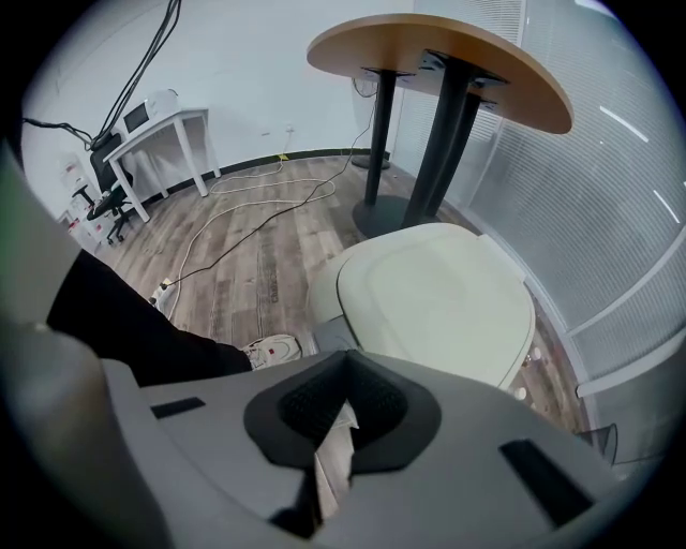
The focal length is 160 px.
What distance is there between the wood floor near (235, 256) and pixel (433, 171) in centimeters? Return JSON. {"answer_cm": 90.5}
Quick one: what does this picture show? It's a wide-angle gripper view of an office-like room with a round table, a cream rounded object, a desk in the corner and someone's leg nearby.
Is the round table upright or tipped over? Upright
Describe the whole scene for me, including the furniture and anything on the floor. A fisheye view from a gripper shows a room with wood-look flooring and white walls. A round wooden-topped table on black legs stands behind a cream-colored rounded object, with a white desk and black office chair in the far left corner. Cables run across the floor, and a person's dark-clothed leg and light shoe are visible at the left.
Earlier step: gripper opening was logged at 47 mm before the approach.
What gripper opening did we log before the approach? The logged gripper opening was 47 mm.
